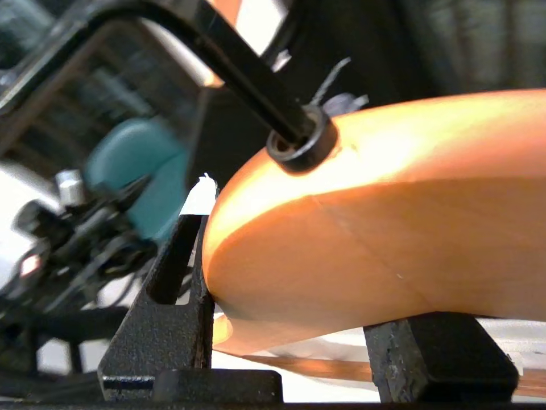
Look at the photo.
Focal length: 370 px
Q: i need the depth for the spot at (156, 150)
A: 5.1 ft
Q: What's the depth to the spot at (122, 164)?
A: 5.0 ft
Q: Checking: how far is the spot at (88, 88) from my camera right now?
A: 4.8 ft
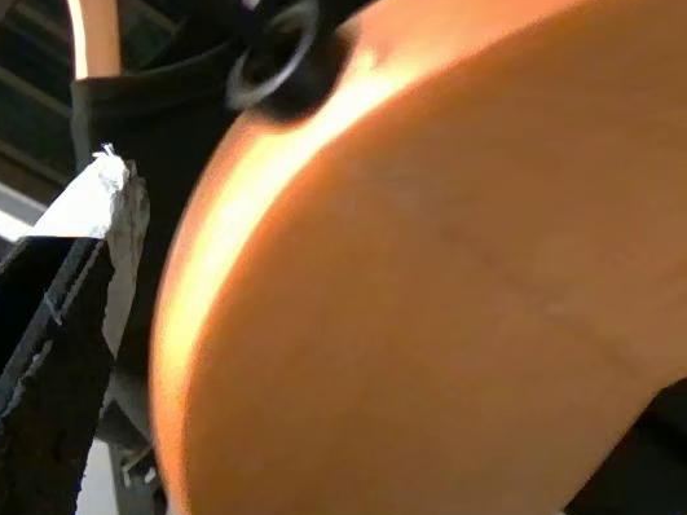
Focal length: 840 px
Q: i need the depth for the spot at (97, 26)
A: 1.3 ft
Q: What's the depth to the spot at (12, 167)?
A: 5.6 ft
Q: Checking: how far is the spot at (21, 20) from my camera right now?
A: 5.2 ft
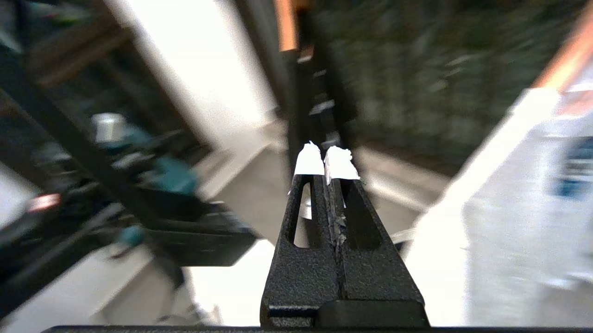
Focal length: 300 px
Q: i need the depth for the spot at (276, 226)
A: 5.6 ft
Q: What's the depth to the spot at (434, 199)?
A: 4.1 ft
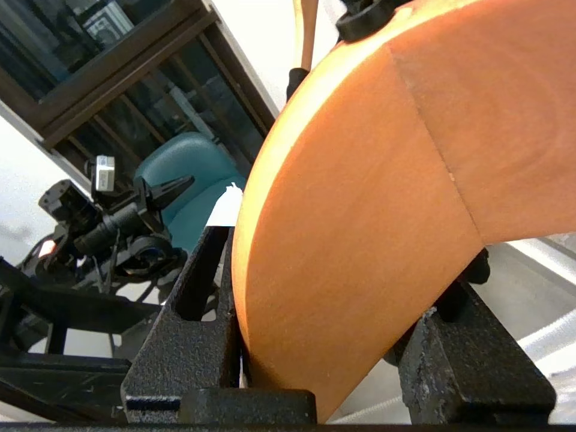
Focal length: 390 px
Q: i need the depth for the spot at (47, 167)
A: 4.6 ft
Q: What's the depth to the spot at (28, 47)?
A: 4.4 ft
